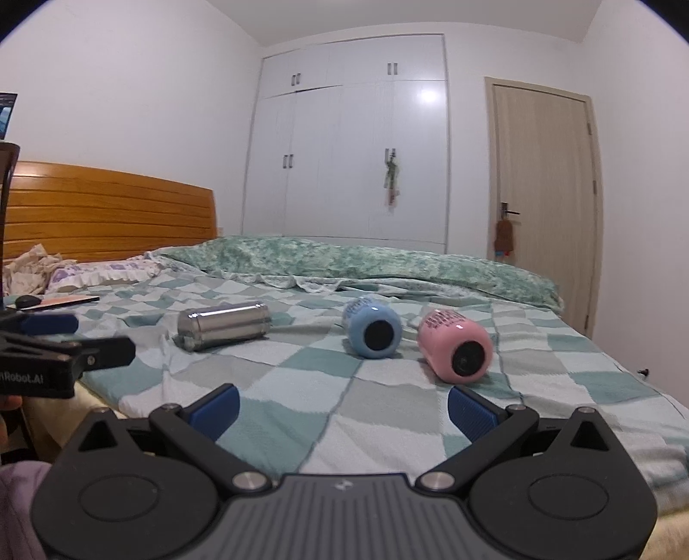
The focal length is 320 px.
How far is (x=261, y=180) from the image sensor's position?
2554mm

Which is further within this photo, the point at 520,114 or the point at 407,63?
the point at 407,63

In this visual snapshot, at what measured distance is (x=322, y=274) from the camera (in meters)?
1.190

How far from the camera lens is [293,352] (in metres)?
0.466

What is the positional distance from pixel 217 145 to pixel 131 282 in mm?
1599

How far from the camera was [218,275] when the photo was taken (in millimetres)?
1176

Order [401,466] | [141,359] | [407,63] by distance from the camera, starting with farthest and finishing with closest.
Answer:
1. [407,63]
2. [141,359]
3. [401,466]

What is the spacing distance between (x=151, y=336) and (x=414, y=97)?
2.484 meters

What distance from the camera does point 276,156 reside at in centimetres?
247.6

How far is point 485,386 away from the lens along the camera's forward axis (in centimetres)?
35.4

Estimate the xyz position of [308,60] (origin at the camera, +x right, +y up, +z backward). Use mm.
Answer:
(-336, 2261, -2241)

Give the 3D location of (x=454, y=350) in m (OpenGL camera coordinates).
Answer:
(0.127, -0.047, -0.360)

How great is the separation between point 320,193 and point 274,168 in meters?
0.510

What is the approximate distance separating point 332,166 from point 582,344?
2.281 meters

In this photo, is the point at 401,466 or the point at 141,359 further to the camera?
the point at 141,359

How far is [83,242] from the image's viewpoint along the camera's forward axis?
1.183 meters

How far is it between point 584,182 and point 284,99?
2.571 metres

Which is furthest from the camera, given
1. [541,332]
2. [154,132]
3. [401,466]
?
[154,132]

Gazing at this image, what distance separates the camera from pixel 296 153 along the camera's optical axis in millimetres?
2416

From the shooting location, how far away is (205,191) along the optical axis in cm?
210.5

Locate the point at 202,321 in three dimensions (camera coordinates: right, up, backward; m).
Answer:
(-0.208, -0.015, -0.432)

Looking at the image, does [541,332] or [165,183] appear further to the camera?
[165,183]

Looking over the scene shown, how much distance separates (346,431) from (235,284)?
941mm
